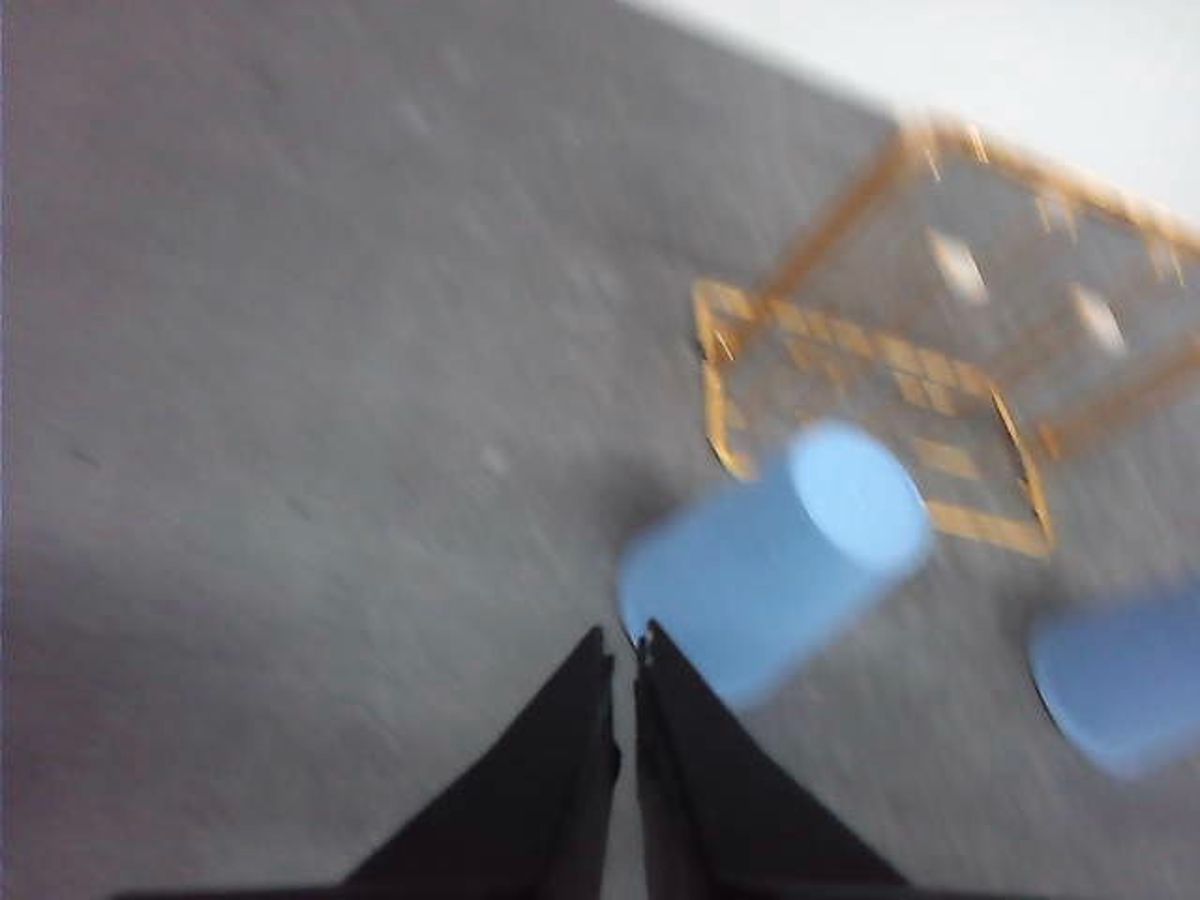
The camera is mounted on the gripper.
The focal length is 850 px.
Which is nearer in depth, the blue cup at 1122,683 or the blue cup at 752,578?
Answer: the blue cup at 752,578
